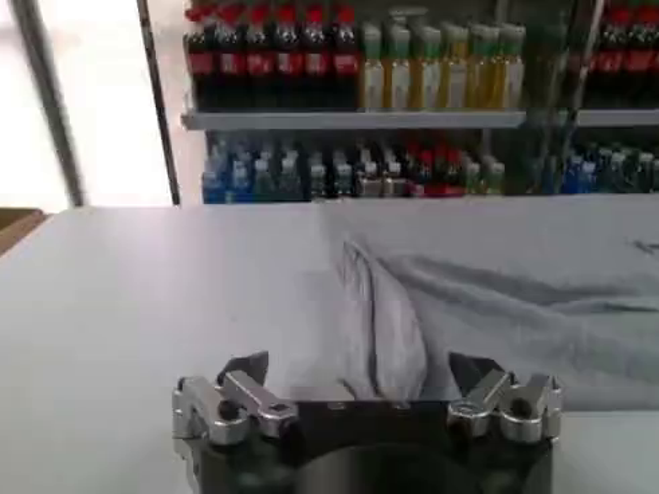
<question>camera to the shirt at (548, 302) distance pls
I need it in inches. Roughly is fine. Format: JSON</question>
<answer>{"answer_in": 12}</answer>
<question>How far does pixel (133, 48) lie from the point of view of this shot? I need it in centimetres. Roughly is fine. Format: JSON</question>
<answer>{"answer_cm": 163}</answer>
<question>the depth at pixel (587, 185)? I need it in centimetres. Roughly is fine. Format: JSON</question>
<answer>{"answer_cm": 125}</answer>
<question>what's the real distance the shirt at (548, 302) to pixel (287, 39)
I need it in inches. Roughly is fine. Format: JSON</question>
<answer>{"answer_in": 39}</answer>
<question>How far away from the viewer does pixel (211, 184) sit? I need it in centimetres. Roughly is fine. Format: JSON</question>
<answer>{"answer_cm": 123}</answer>
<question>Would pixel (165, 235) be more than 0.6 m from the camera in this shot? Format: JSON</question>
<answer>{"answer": false}</answer>
